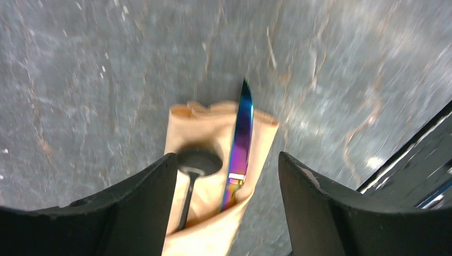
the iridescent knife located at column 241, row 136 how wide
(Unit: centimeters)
About 1.8 centimeters
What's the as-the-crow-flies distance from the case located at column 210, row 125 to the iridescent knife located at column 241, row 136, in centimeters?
About 3.2 centimeters
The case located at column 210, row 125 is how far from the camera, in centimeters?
About 21.4 centimeters
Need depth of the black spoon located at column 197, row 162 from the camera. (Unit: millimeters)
About 229 millimeters
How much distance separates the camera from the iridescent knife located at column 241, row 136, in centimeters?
About 22.4 centimeters
